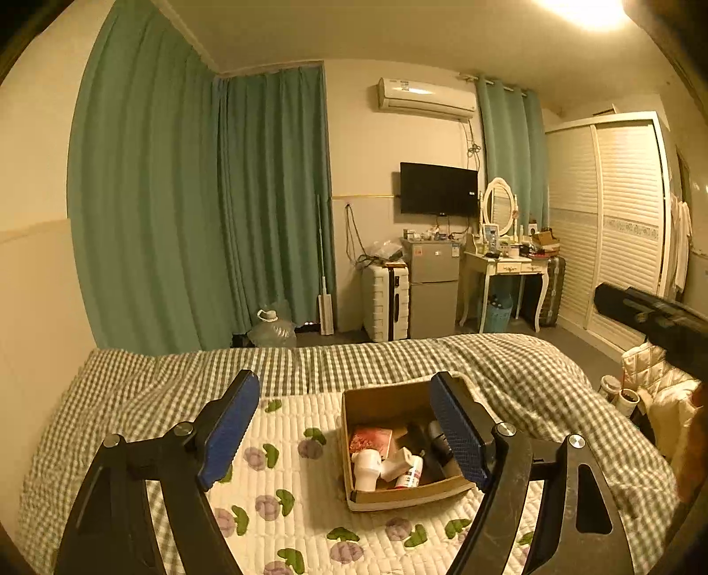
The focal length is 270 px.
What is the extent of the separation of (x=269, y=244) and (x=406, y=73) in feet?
6.683

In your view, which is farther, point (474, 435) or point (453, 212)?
point (453, 212)

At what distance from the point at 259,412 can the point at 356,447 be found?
209mm

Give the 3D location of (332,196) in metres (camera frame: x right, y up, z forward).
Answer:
(-0.095, 0.873, 2.110)

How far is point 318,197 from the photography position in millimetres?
2144

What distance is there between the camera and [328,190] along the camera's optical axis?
2.088 metres

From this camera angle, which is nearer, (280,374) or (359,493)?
(359,493)

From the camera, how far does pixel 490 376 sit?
21.88 inches

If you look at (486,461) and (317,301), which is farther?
(317,301)

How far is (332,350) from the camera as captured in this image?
724 mm

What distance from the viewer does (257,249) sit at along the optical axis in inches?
86.81

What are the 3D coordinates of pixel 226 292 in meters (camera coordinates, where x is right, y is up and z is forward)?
(-0.984, 0.090, 2.138)

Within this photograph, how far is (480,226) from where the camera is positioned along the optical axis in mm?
2099

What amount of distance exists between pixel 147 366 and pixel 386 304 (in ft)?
5.251

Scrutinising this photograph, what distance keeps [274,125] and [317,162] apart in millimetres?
523

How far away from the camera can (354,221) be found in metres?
2.170

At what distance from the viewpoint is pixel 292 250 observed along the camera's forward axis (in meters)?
2.217
